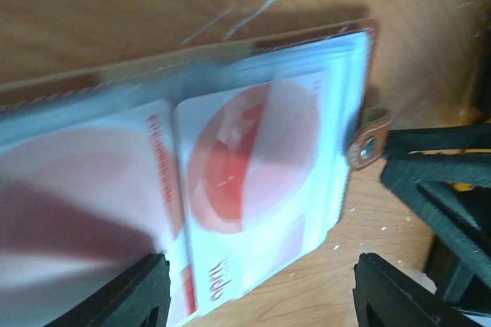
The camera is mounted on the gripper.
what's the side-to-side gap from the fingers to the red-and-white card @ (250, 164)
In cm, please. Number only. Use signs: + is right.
-0.3
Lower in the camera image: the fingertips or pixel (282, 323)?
pixel (282, 323)
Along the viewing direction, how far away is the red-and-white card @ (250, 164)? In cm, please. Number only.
10.2
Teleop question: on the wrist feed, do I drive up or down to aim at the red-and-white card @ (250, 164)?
up
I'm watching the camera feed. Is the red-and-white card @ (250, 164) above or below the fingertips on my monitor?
above
